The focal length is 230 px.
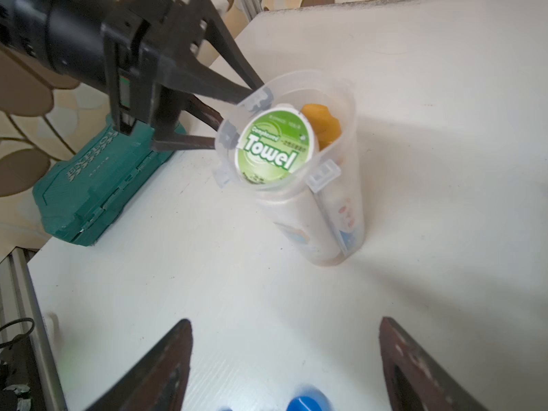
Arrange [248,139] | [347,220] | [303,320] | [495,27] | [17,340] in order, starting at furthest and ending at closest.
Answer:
[17,340], [495,27], [303,320], [347,220], [248,139]

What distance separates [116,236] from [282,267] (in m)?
0.284

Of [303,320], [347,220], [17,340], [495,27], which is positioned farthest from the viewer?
[17,340]

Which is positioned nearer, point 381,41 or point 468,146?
point 468,146

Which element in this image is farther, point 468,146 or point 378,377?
point 468,146

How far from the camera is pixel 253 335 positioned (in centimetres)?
21.5

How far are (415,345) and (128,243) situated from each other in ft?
1.230

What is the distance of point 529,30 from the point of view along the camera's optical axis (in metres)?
0.254

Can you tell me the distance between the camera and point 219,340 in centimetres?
22.6

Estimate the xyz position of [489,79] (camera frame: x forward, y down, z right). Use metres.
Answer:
(0.244, -0.130, 0.239)

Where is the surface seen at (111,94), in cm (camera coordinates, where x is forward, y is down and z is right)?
(15.4, -6.8, -10.6)

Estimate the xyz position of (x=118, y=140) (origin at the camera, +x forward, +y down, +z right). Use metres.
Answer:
(0.404, -0.105, -0.266)

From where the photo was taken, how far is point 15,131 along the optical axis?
393 mm

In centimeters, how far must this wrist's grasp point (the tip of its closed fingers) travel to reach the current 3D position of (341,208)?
7.7

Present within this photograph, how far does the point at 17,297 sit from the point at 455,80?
2.292ft

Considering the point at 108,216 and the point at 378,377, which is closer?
the point at 378,377

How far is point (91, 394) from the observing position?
25.3 centimetres

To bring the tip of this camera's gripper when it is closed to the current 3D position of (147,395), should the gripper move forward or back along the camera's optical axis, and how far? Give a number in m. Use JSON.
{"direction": "back", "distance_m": 0.026}

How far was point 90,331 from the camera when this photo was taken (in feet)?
0.973

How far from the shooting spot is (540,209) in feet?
0.569

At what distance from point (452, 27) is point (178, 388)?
0.460 m

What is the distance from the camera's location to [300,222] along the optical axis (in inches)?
5.40

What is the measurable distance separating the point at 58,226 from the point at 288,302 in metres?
0.353

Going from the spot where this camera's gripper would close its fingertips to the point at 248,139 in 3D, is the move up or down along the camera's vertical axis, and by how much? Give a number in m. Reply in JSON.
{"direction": "up", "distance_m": 0.083}

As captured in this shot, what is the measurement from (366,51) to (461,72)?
0.461ft

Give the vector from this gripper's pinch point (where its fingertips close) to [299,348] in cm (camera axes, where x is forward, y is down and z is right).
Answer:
(9.9, 6.3, 1.8)

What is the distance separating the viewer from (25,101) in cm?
38.6
